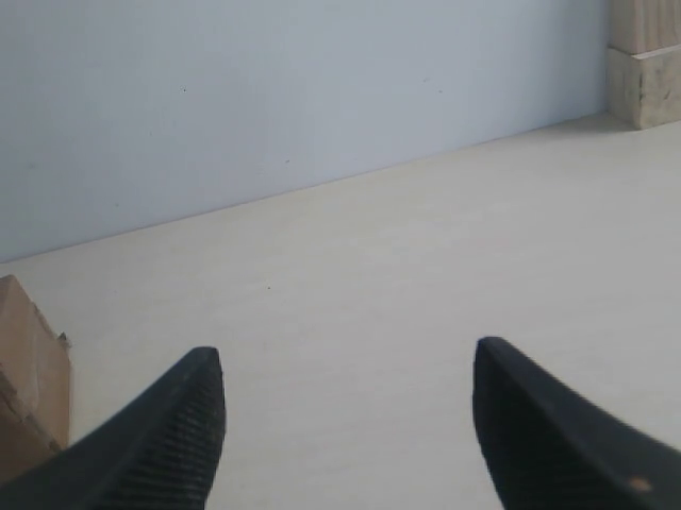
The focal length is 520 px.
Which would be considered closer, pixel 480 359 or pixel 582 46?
pixel 480 359

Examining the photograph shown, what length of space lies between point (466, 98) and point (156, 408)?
0.579 m

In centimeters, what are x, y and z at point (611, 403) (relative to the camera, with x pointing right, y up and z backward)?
(15.8, -9.8, -30.7)

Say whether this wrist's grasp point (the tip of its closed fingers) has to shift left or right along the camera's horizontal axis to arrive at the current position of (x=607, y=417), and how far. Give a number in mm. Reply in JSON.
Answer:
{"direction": "right", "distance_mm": 41}

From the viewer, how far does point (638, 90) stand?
0.537 m

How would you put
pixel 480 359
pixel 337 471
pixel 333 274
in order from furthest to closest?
pixel 333 274 → pixel 337 471 → pixel 480 359

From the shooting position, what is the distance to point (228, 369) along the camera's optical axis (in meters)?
0.415

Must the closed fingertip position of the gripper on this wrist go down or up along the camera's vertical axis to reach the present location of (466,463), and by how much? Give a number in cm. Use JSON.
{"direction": "down", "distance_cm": 9.6}

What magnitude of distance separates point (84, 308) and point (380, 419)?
1.205 ft

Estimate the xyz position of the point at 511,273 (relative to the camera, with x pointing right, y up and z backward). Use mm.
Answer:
(139, -32, -424)

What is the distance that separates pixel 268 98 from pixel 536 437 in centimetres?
56.6

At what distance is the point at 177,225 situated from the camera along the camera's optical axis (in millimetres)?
674

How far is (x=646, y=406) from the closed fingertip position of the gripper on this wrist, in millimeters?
257

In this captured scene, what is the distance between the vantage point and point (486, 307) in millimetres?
399

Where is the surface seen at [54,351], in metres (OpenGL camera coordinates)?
(-0.238, -0.098, -0.444)

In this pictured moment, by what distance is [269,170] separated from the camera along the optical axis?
2.157 feet

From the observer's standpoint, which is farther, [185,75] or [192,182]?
[192,182]

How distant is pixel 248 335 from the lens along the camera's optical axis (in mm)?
445

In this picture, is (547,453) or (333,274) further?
(333,274)

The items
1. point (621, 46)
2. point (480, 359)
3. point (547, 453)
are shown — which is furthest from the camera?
point (621, 46)

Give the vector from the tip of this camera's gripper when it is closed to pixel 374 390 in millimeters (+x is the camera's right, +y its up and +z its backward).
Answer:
(22, -73, -239)

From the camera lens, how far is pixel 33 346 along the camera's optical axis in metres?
0.403

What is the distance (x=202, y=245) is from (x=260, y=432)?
29.8 centimetres

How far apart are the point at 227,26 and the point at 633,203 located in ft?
1.433

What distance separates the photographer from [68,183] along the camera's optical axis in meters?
0.671

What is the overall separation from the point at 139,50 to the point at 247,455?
0.449 metres

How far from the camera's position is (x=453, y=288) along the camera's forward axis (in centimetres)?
42.8
